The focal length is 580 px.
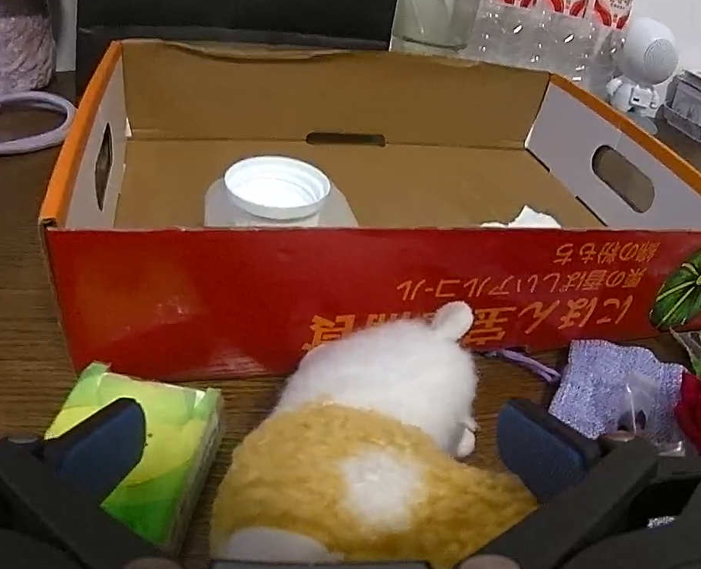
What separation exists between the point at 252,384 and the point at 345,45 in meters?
0.324

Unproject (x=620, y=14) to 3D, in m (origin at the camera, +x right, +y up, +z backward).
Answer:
(0.296, 0.288, -0.529)

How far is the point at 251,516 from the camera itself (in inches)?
4.58

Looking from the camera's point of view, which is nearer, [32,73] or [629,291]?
[629,291]

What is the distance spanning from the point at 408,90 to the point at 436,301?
0.763ft

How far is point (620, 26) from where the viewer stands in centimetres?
53.7

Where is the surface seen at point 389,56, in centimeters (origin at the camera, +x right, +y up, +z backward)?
(2.8, 15.6, -37.6)

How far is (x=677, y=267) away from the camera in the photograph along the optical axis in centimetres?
24.1

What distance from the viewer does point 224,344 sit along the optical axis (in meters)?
0.200

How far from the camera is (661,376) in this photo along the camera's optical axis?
0.234 metres

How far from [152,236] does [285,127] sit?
24.5 centimetres

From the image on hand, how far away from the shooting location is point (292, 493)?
118mm

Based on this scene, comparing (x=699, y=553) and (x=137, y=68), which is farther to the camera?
(x=137, y=68)

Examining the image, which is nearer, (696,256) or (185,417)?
(185,417)

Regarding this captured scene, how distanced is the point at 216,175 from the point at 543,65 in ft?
1.301

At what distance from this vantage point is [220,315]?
0.191m

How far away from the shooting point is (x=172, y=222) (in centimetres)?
29.6

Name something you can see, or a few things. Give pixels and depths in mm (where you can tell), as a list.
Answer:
- box (389, 300): 204 mm
- green pack (153, 443)
- plush toy (389, 439): 133 mm
